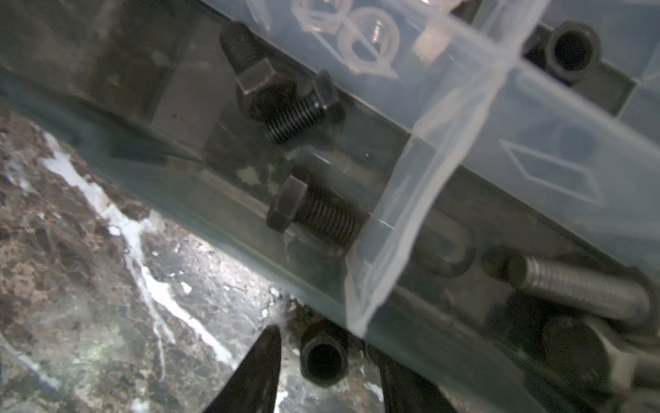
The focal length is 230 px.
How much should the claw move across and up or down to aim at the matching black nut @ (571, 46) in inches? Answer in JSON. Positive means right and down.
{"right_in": 3.8, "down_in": -3.9}
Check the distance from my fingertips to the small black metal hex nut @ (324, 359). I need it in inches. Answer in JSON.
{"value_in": 0.6}
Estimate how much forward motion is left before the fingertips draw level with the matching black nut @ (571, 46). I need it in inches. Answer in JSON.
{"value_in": 1.8}
